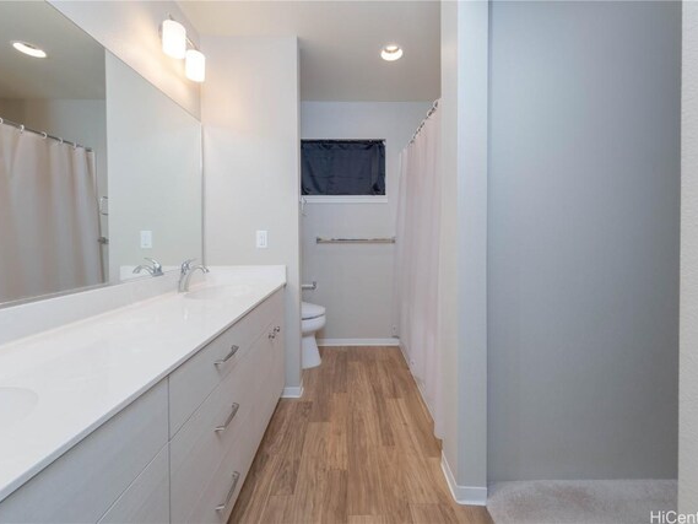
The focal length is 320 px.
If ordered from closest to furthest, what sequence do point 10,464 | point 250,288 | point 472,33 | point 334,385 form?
point 10,464 < point 472,33 < point 250,288 < point 334,385

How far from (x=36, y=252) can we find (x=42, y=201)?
0.16 m

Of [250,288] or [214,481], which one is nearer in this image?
[214,481]

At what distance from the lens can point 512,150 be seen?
49.7 inches

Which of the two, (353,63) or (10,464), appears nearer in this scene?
(10,464)

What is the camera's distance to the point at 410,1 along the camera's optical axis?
5.82ft

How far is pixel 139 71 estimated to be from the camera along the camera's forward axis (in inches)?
60.5

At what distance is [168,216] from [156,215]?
0.31ft

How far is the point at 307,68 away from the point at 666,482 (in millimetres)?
3157

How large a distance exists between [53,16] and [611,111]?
2084mm

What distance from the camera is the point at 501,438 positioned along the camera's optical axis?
1.32 metres

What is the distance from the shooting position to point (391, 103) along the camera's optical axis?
3028mm

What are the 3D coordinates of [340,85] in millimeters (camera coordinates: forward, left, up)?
(2700, 65, 1499)

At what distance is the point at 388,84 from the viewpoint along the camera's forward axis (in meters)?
2.67

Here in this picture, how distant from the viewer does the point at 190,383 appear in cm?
82

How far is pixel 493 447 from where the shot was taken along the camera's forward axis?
4.35 feet

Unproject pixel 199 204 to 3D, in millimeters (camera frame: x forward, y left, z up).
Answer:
(2062, 949, 369)

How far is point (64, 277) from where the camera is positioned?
3.64 feet

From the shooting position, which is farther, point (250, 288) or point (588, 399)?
point (250, 288)

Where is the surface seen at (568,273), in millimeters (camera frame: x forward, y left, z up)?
(1285, -910, -45)

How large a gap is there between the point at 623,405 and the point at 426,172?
4.82 feet

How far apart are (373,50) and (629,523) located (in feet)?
9.20

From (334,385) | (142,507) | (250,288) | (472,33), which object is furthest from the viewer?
(334,385)
